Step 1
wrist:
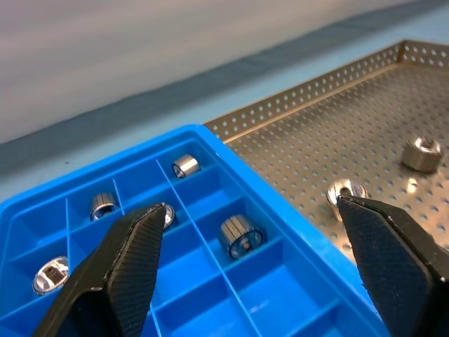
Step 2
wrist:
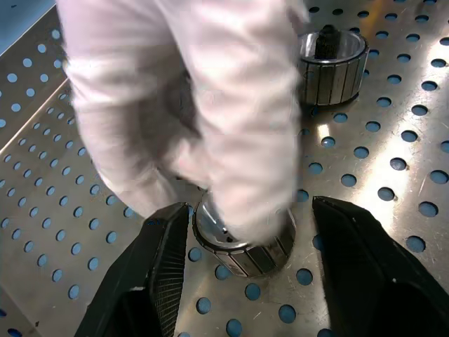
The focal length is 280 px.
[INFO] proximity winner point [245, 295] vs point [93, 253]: Point [245, 295]
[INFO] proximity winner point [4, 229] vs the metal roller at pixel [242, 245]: The metal roller at pixel [242, 245]
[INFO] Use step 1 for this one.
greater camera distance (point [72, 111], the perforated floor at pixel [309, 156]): Point [72, 111]
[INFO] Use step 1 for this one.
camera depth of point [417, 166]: 0.287 metres
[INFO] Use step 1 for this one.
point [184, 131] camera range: 0.304 metres
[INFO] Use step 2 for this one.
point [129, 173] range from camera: 0.103 metres
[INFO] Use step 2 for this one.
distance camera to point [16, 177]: 0.186 metres
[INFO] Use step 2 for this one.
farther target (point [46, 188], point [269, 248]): Point [46, 188]
